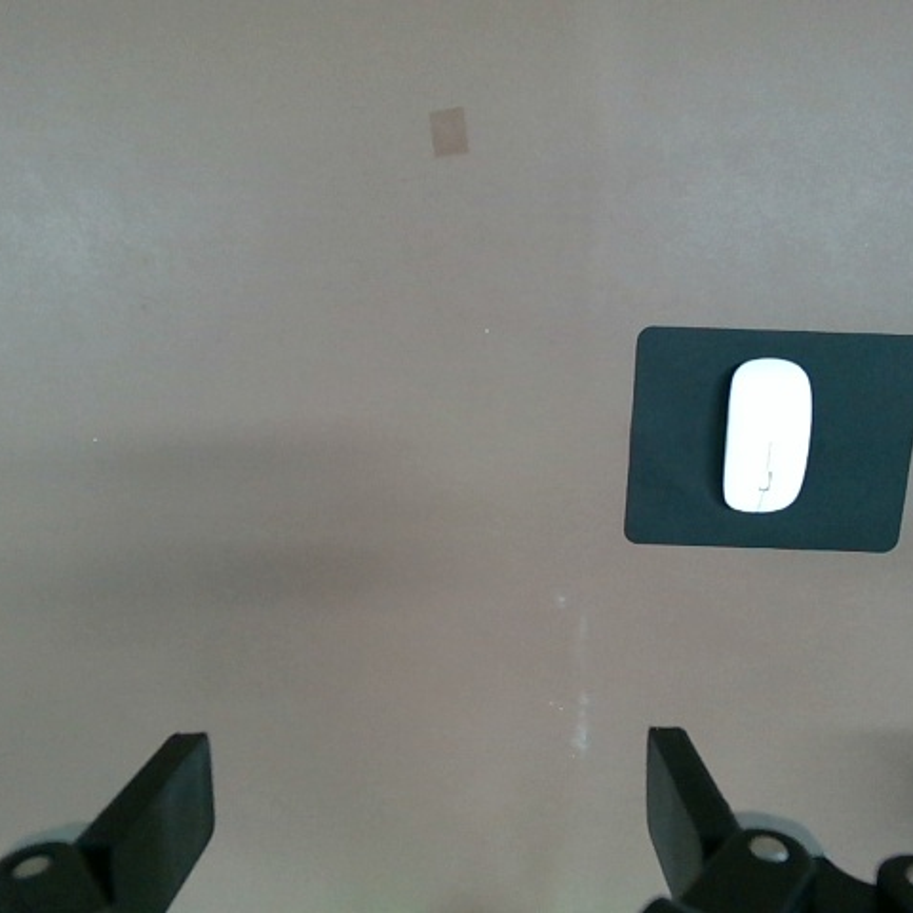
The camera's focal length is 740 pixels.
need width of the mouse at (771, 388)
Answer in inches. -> ~2.3 in.
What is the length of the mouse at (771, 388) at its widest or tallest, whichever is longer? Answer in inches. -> ~4.4 in.
